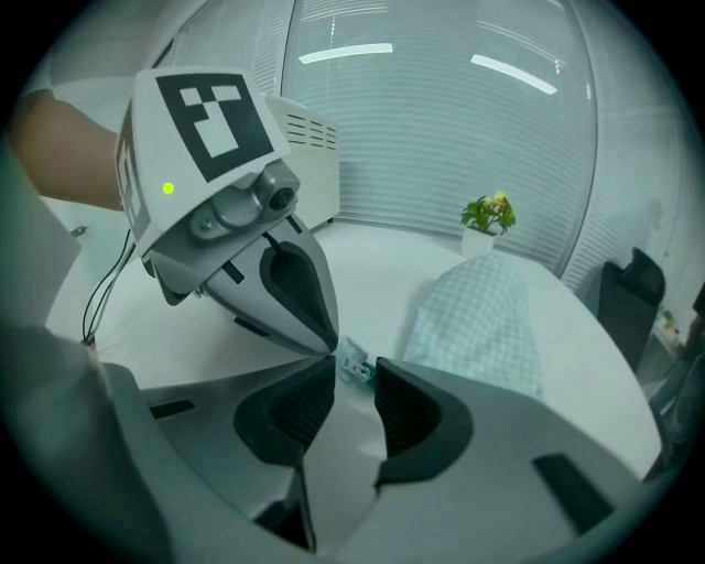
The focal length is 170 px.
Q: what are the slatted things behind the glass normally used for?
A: they're blinds, used to block light and give privacy.
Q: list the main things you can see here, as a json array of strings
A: ["robot gripper", "second gripper with a black and white marker", "white table", "checked cloth", "potted plant with yellow flowers", "window blinds", "dark chair", "person's arm", "white vented box", "cables"]
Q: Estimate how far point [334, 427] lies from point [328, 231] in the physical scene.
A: Point [328, 231] and point [334, 427] sit about 40.6 cm from each other.
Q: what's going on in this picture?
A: two grippers are close together over a white table, near a small object, with a checked cloth and a flowering plant further back.
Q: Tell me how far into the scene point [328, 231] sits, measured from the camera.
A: Relative to the camera, point [328, 231] sits at a depth of 42.4 cm.
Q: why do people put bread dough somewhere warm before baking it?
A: the warmth helps the yeast work so the dough rises.
